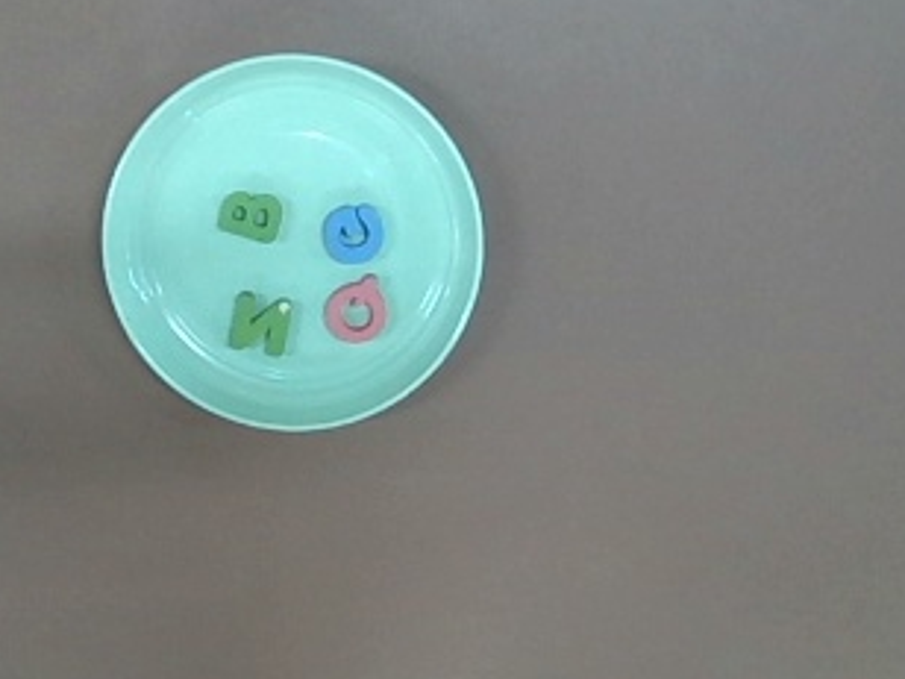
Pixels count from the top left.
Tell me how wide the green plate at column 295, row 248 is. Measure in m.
I'd estimate 0.199 metres.
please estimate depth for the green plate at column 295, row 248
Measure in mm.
Maybe 613 millimetres.
